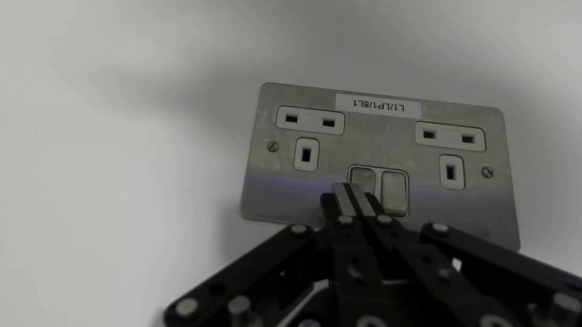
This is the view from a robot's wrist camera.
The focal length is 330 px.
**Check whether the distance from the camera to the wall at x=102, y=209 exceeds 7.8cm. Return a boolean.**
True

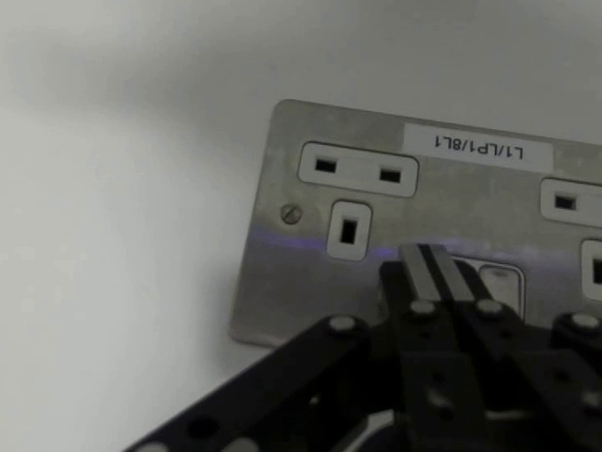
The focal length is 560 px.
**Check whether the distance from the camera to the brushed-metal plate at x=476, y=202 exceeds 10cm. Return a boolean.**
True

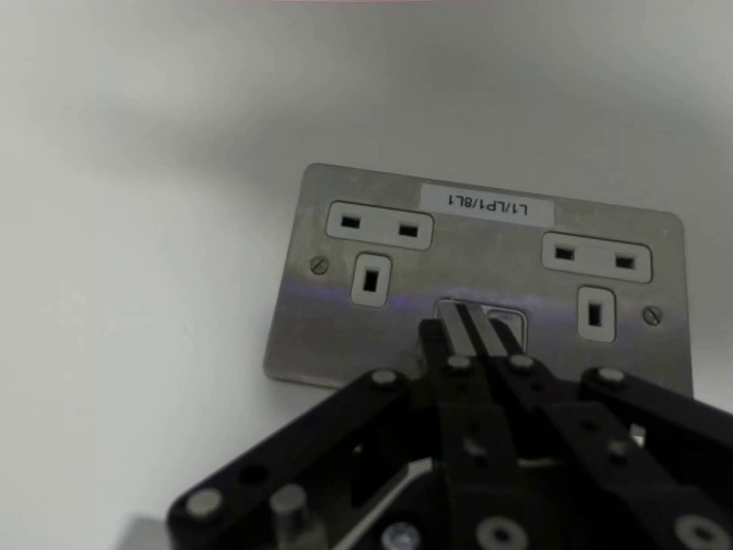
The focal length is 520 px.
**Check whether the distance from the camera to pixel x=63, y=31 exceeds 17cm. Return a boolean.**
True

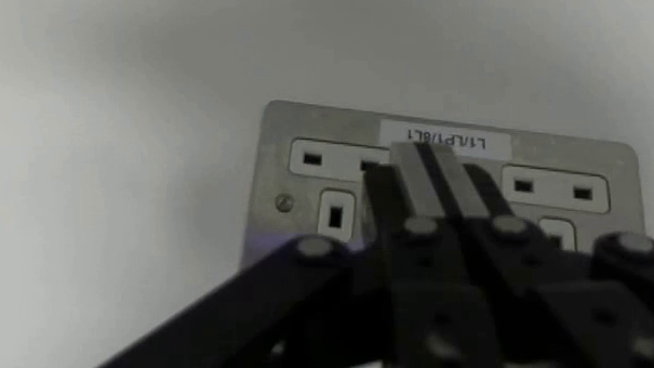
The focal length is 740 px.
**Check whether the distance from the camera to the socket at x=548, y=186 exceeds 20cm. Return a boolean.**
True

